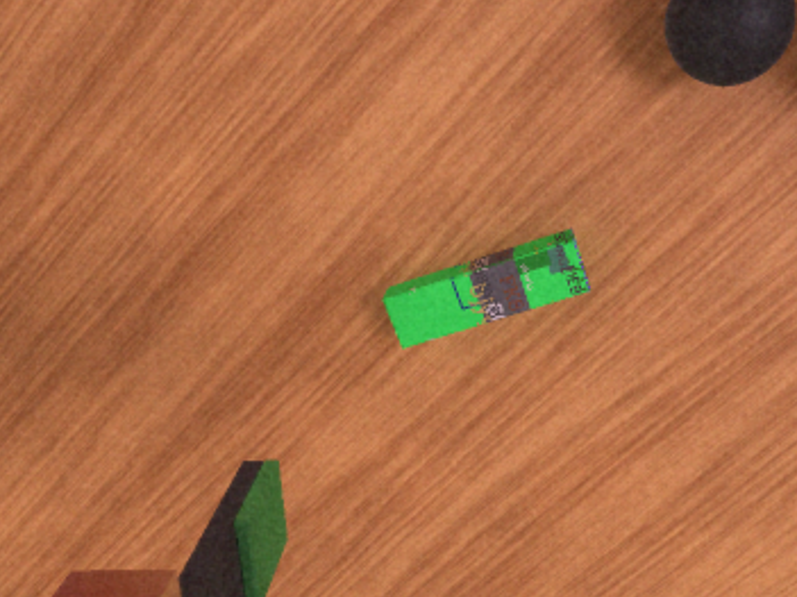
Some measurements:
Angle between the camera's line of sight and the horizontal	69 degrees
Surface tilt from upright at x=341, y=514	90 degrees
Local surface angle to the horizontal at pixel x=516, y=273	1 degree
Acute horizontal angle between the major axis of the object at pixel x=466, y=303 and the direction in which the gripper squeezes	18 degrees
